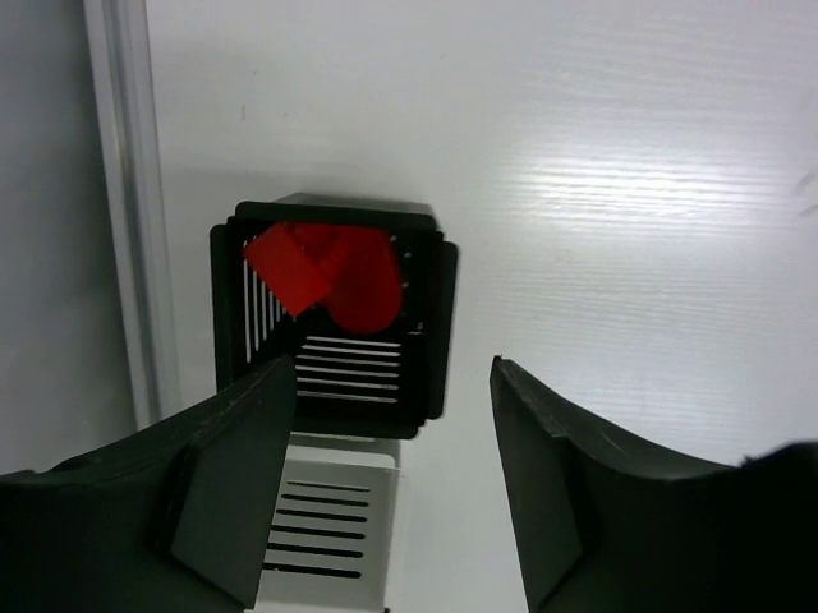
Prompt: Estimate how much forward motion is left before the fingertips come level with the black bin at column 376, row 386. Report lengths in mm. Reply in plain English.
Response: Along the tool axis, the black bin at column 376, row 386 sits beyond the tool tip by 33 mm.

